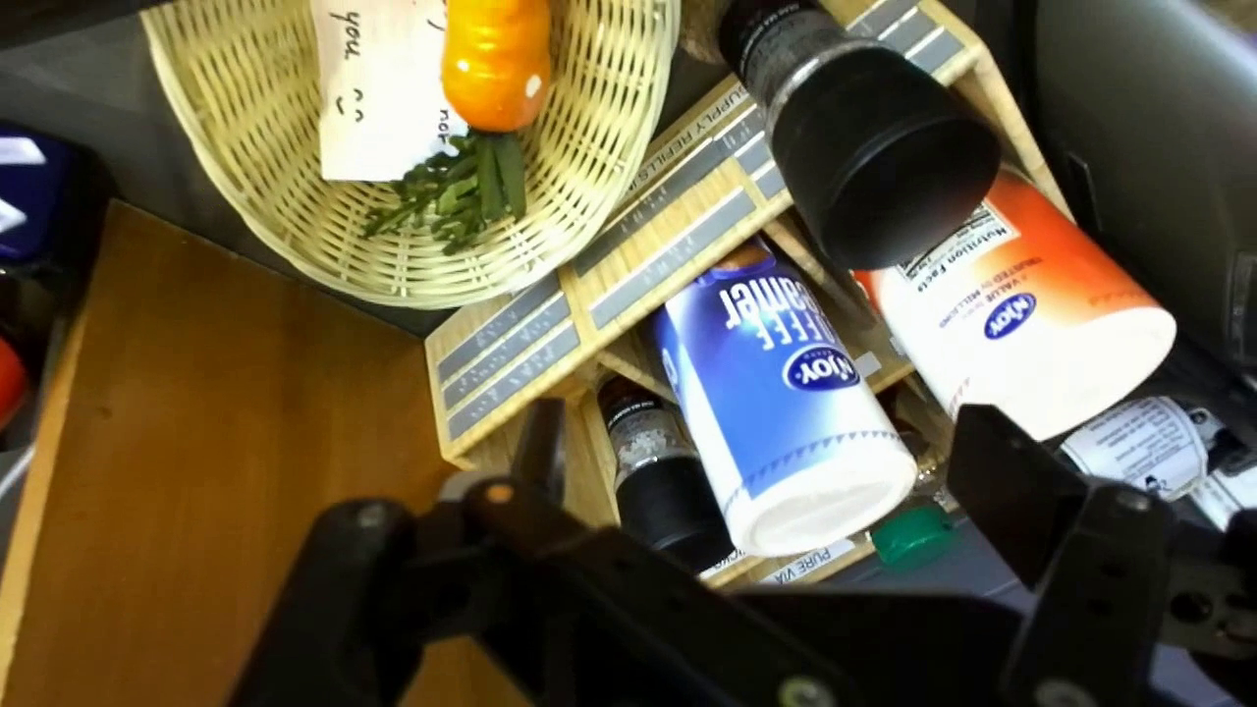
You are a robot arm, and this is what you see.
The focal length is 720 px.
**Question:** Who is nearer to the camera, the basket or the black-capped grinder?
**Answer:** The black-capped grinder.

**Question:** Longest visible extent of the creamer?
**Answer:** About 12.6 cm.

**Question:** How do the creamer and the wooden box compare, which is closer to the camera?
**Answer:** The creamer.

**Question:** the depth at the orange canister?
**Answer:** About 23.6 cm.

